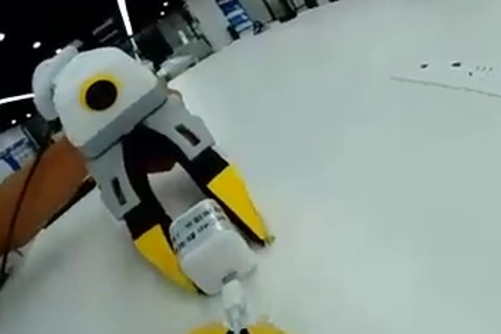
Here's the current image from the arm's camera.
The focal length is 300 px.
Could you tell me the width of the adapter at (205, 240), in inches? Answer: Something like 1.4 inches.
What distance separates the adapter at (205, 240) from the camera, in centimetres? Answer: Its depth is about 15.4 centimetres.
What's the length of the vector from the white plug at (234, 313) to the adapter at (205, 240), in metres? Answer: Estimated: 0.041 metres.
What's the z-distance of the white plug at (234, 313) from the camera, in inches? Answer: It's 5.2 inches away.
